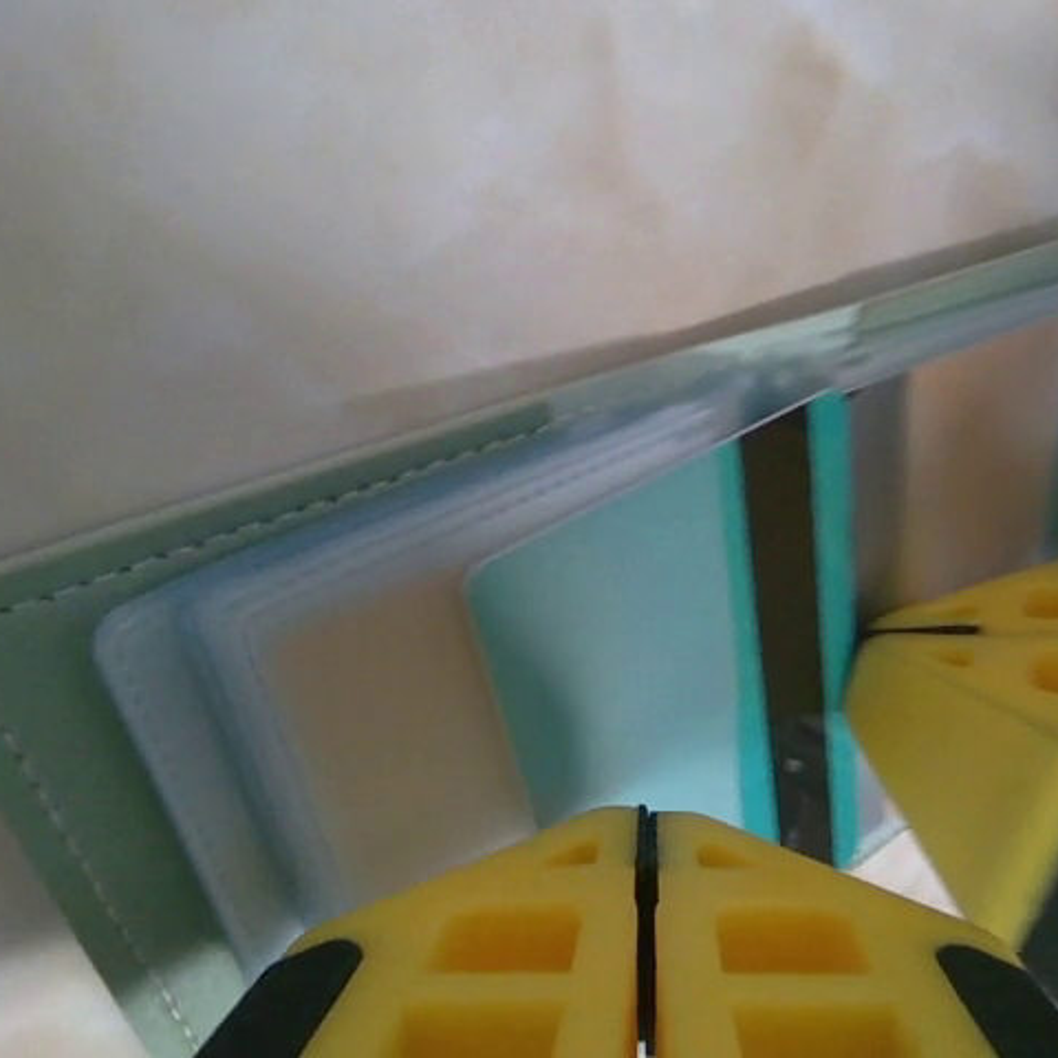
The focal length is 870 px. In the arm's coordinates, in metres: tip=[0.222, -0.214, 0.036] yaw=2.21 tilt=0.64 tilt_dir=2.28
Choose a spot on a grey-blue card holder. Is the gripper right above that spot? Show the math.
Grey-blue card holder: at (40, 662)
Going straight down, the gripper lands at: (559, 763)
Gap right in the image ≈ -0.047 m
Gap up in the image ≈ 0.030 m
Image right, in the arm's axes = (cos(yaw), sin(yaw)) = (cos(2.21), sin(2.21)) = (-0.597, 0.803)
Image up, in the arm's axes = (-sin(yaw), cos(yaw)) = (-0.803, -0.597)
Move = gap right * image right + gap up * image up = -0.047 * (-0.597, 0.803) + 0.030 * (-0.803, -0.597) = (0.004, -0.056) m
New position = tip + move = (0.222, -0.214) + (0.004, -0.056) = (0.226, -0.270) m
Distance to move = sqrt(0.004^2 + (-0.056)^2) = 0.056 m
Lined up (within 0.02 m)? 0.056 >= 0.02, so no
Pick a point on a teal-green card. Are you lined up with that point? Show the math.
Teal-green card: at (613, 662)
Going straight down, the gripper lands at: (559, 763)
Gap right in the image ≈ 0.008 m
Gap up in the image ≈ 0.011 m
Image right, in the arm's axes = (cos(yaw), sin(yaw)) = (cos(2.21), sin(2.21)) = (-0.597, 0.803)
Image up, in the arm's axes = (-sin(yaw), cos(yaw)) = (-0.803, -0.597)
Move = gap right * image right + gap up * image up = 0.008 * (-0.597, 0.803) + 0.011 * (-0.803, -0.597) = (-0.014, 0.000) m
New position = tip + move = (0.222, -0.214) + (-0.014, 0.000) = (0.208, -0.214) m
Distance to move = sqrt((-0.014)^2 + 0.000^2) = 0.014 m
Lined up (within 0.02 m)? 0.014 < 0.02, so yes
